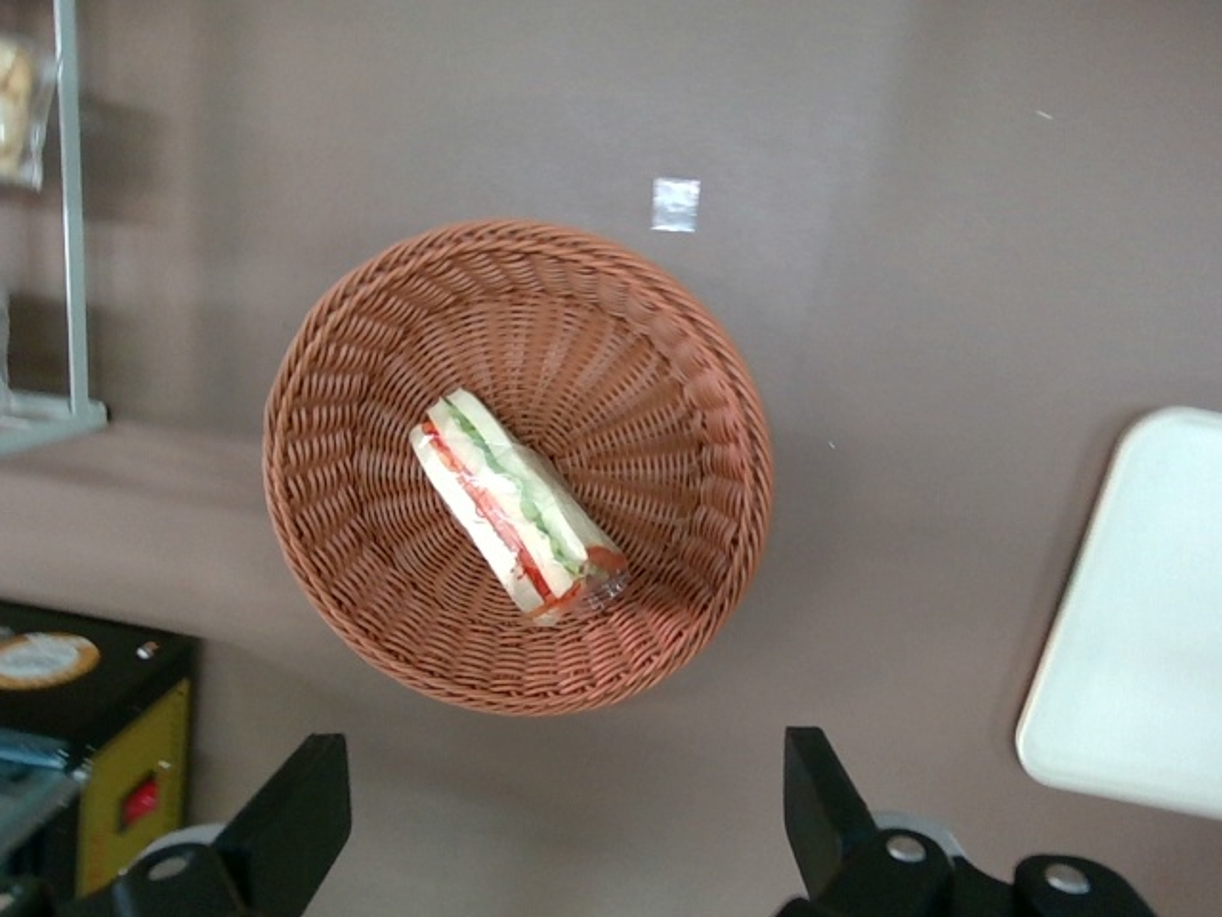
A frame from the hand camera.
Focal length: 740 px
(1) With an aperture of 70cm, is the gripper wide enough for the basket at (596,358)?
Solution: Yes
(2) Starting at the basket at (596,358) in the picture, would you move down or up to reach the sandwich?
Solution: Down
